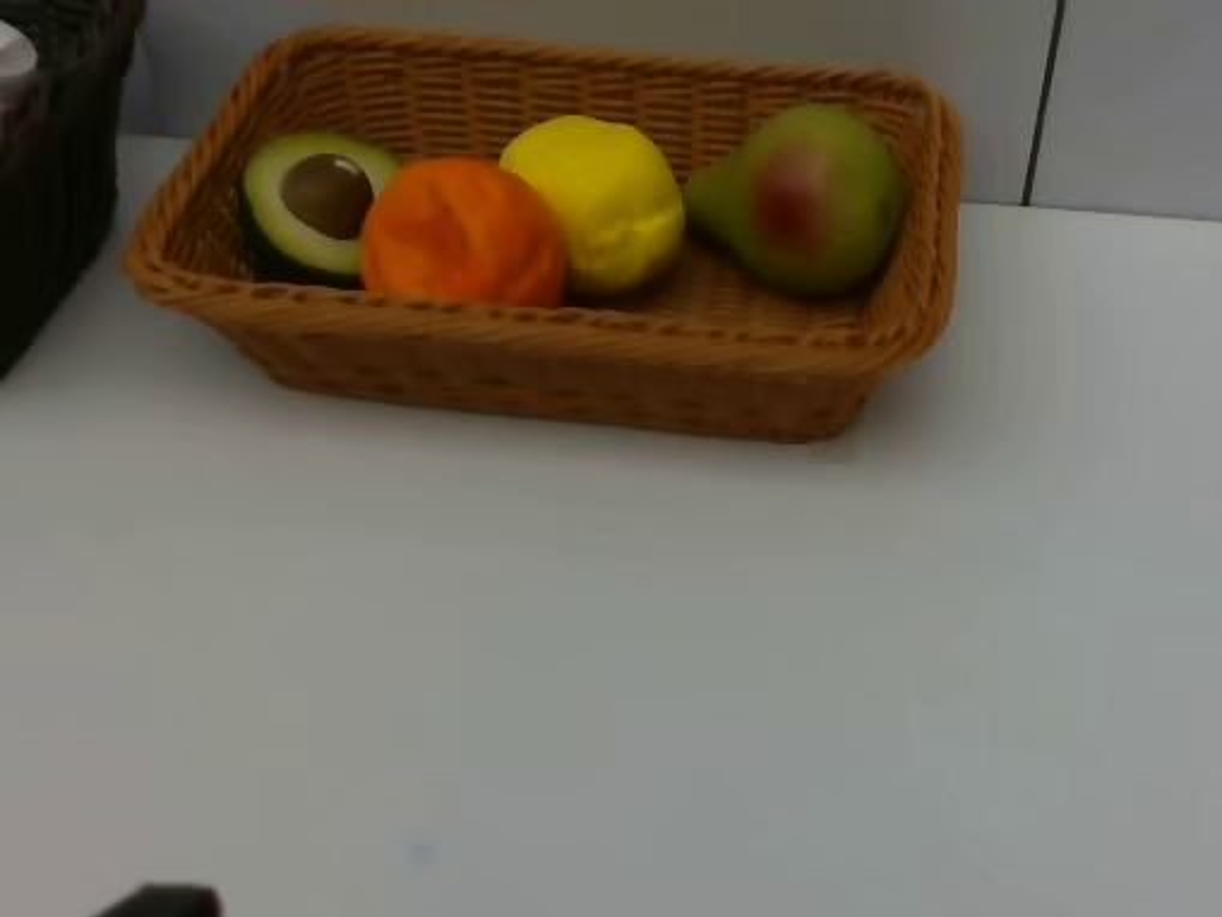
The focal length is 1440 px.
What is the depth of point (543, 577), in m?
0.485
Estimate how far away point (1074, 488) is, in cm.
52.0
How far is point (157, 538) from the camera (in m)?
0.494
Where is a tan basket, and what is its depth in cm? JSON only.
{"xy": [555, 366], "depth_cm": 49.8}
